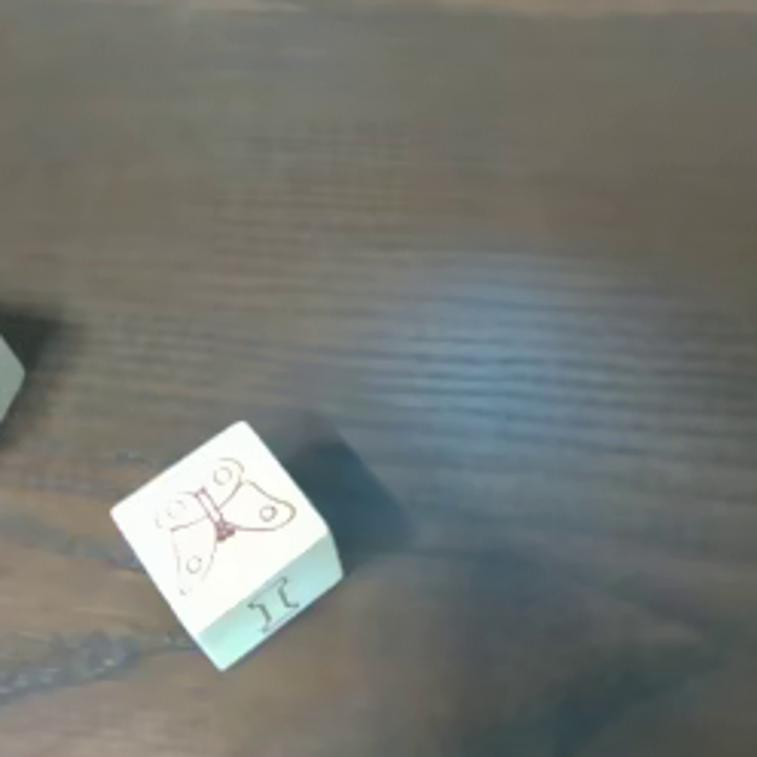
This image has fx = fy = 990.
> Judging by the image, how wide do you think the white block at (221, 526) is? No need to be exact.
1 inch
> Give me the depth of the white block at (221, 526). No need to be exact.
7 inches
